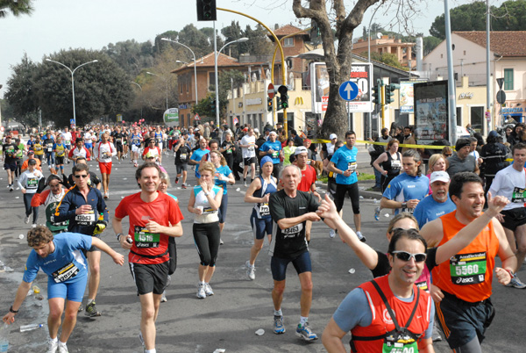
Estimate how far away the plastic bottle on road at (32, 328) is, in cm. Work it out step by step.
Edge pixels: (19, 329), (43, 325)
Physical size ≈ 27.0 cm
Apparent size = √((43 − 19)² + (329 − 325)²) = 24 px
Focal length ≈ 610 px
Distance from the camera = focal length × physical size ÷ apparent size = 610 × 27.0 ÷ 24 = 686.2 cm
